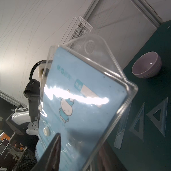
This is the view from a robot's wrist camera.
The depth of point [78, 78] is 3.5 in.
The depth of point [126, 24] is 24.0 in.
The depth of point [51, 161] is 2.5 in.
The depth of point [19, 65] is 25.6 in.
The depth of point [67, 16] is 22.3 in.
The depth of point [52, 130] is 4.5 in.
